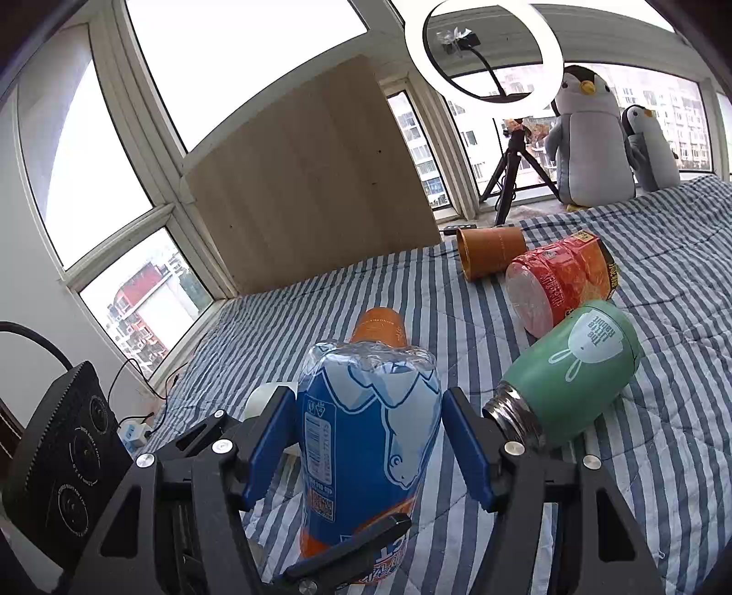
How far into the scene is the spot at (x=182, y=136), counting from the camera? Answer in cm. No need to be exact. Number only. 55
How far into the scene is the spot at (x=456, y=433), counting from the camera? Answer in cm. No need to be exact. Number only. 10
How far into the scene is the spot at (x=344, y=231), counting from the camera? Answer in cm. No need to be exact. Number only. 56
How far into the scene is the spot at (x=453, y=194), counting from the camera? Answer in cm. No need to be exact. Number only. 54
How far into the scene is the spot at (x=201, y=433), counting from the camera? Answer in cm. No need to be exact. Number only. 14
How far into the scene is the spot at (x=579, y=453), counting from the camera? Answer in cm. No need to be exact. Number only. 15
